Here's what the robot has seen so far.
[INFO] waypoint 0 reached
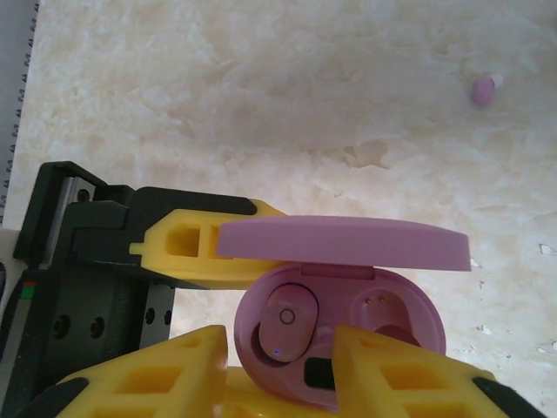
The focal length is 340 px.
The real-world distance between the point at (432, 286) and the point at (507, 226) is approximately 0.076 metres.
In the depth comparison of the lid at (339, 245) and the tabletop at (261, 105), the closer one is the lid.
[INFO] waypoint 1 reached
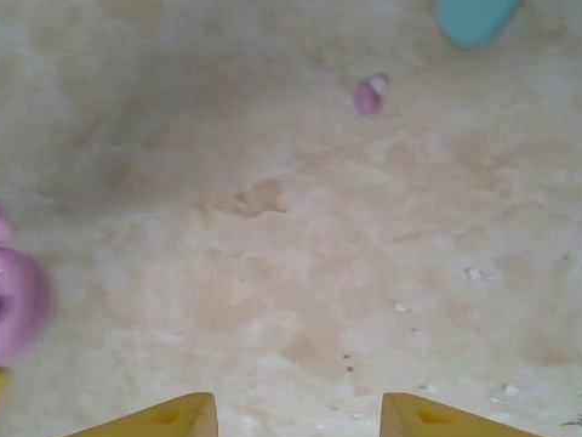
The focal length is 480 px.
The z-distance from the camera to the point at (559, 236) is 0.279 metres.
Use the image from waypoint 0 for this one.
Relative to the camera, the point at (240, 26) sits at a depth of 0.377 metres.
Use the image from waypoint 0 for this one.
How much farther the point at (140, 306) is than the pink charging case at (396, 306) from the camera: 0.039 metres.
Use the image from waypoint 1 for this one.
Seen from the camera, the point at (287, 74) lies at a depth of 0.359 metres.
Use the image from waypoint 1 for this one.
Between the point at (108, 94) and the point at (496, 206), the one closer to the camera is the point at (496, 206).
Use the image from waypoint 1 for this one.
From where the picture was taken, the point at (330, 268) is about 0.334 metres away.
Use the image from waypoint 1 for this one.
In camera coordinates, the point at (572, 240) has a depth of 0.276 metres.
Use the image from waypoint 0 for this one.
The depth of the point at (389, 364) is 0.070 metres.
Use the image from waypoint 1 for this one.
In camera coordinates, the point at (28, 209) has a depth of 0.461 metres.
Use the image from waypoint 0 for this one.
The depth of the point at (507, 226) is 0.272 metres.
